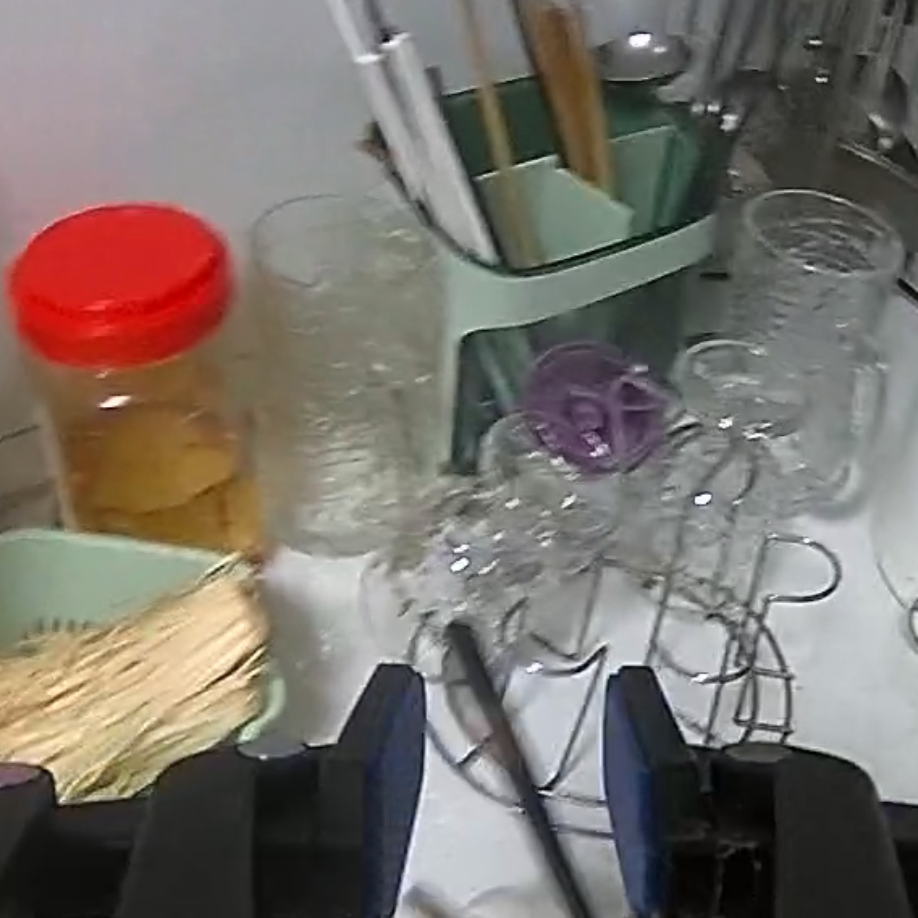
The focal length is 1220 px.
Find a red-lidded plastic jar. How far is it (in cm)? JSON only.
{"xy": [118, 299], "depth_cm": 44.1}
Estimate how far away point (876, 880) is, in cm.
8.0
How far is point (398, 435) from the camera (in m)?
0.51
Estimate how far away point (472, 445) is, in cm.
54.6
